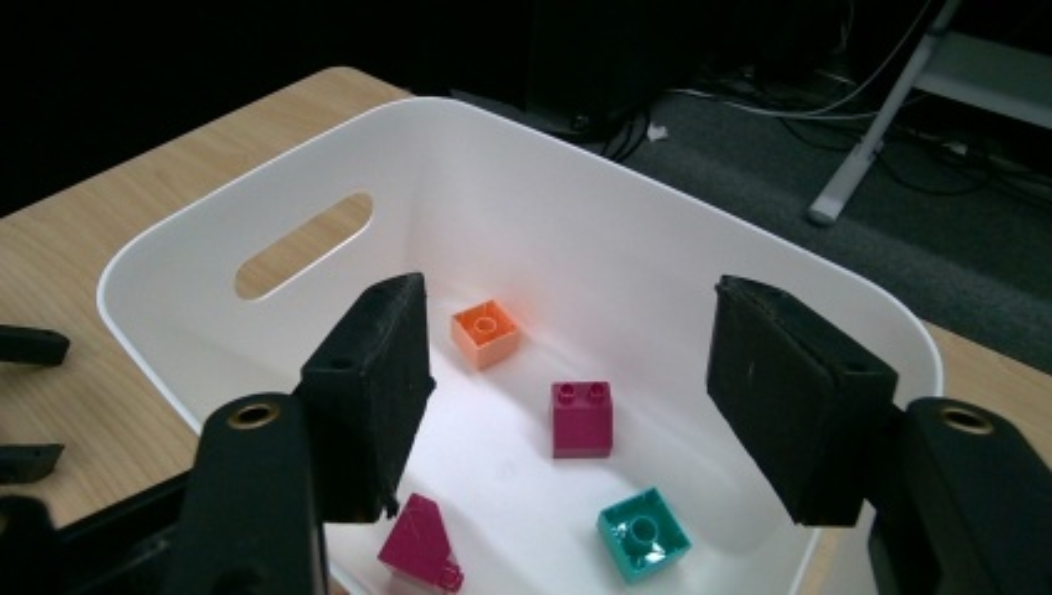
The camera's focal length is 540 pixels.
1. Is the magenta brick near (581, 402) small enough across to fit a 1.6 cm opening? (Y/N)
N
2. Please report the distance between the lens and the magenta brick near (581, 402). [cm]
29 cm
